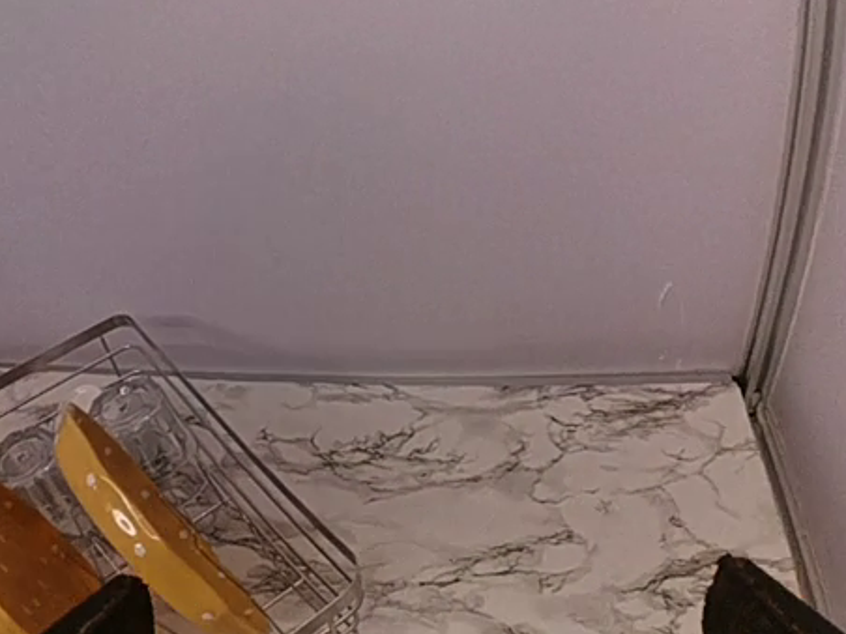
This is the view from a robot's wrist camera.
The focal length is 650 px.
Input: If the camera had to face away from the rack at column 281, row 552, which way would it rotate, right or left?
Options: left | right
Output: right
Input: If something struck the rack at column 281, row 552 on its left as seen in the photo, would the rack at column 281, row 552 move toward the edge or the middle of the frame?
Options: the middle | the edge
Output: the middle
